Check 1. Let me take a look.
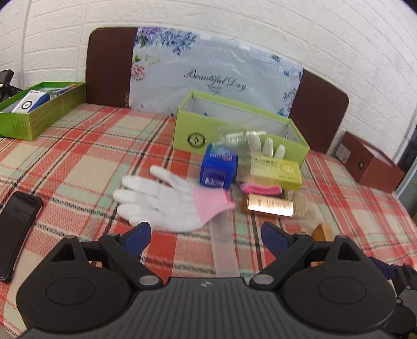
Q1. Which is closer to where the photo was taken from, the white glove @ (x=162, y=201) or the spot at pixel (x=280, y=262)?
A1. Looking at the white glove @ (x=162, y=201) and the spot at pixel (x=280, y=262), the camera sits closer to the spot at pixel (x=280, y=262).

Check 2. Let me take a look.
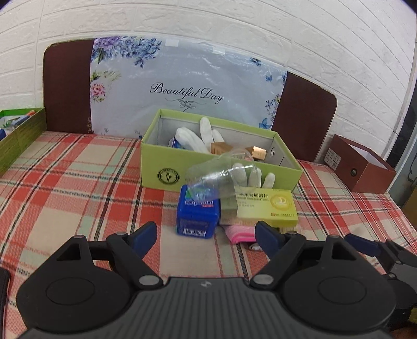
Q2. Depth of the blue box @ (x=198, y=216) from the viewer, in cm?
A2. In camera coordinates, the blue box @ (x=198, y=216) has a depth of 23.7 cm.

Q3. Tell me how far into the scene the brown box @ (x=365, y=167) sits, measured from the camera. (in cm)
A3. From the viewpoint of this photo, the brown box @ (x=365, y=167) is 41.2 cm away.

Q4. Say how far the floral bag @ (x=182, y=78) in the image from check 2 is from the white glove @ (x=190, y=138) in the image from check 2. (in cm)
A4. The distance from the floral bag @ (x=182, y=78) in the image from check 2 to the white glove @ (x=190, y=138) in the image from check 2 is 14.7 cm.

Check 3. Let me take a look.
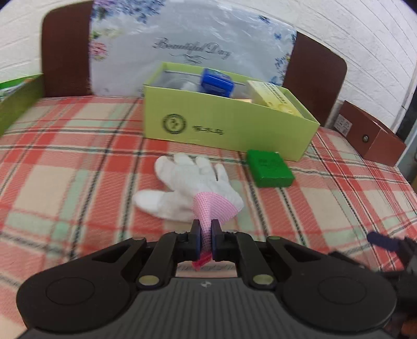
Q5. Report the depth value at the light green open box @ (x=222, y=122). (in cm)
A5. Measured from the camera, the light green open box @ (x=222, y=122) is 27.0 cm away.

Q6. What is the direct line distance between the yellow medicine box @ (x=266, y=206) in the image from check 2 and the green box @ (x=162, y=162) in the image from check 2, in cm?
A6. The 3D distance between the yellow medicine box @ (x=266, y=206) in the image from check 2 and the green box @ (x=162, y=162) in the image from check 2 comes to 17.1 cm.

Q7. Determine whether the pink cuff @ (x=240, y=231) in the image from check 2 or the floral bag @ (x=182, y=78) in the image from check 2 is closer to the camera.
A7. Of the pink cuff @ (x=240, y=231) in the image from check 2 and the floral bag @ (x=182, y=78) in the image from check 2, the camera is closer to the pink cuff.

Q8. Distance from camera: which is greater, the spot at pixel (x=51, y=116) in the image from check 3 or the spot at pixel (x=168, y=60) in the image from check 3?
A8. When the spot at pixel (x=51, y=116) in the image from check 3 and the spot at pixel (x=168, y=60) in the image from check 3 are compared by camera distance, the farther is the spot at pixel (x=168, y=60) in the image from check 3.

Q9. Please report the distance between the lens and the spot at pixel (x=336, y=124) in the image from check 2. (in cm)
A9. By my estimate, the spot at pixel (x=336, y=124) in the image from check 2 is 53.0 cm from the camera.

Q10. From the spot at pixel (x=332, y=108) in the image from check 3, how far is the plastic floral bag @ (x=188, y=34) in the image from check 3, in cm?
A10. A straight line from the spot at pixel (x=332, y=108) in the image from check 3 to the plastic floral bag @ (x=188, y=34) in the image from check 3 would be 46.7 cm long.

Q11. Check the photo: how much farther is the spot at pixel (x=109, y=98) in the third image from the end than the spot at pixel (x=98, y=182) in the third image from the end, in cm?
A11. With the spot at pixel (x=98, y=182) in the third image from the end set to zero depth, the spot at pixel (x=109, y=98) in the third image from the end sits at 23.4 cm.

